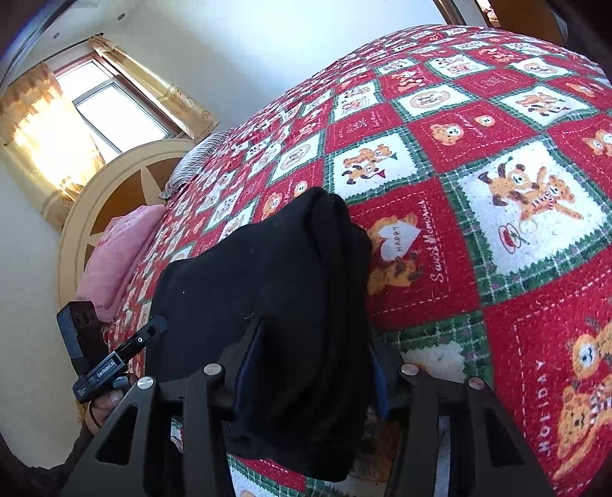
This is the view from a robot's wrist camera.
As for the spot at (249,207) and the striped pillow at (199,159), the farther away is the striped pillow at (199,159).
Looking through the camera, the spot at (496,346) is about 6 cm away.
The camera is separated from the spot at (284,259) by 13 cm.
